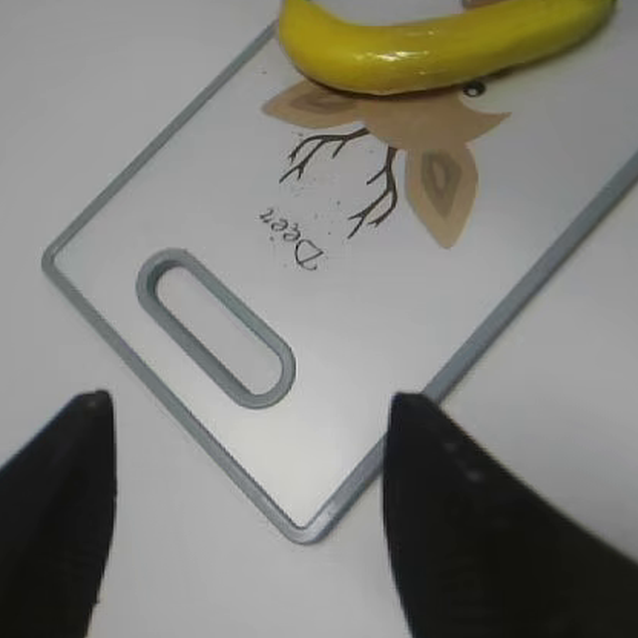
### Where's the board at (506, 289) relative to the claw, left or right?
Right for the board at (506, 289).

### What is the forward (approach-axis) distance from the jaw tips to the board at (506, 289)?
Around 24.4 centimeters forward.

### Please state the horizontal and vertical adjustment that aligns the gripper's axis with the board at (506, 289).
It's 13.2 centimeters right and 7.8 centimeters down in the gripper's frame.

